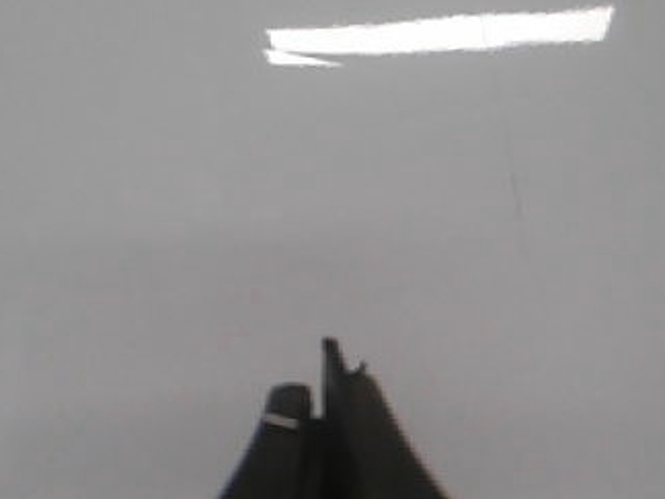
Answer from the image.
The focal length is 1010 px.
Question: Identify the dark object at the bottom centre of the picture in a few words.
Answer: the gripper's fingers

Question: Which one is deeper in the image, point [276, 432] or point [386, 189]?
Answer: Point [386, 189]

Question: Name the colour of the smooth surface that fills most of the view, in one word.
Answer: grey

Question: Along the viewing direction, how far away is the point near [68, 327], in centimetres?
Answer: ~36.4 centimetres

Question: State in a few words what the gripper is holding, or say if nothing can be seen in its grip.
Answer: nothing visible

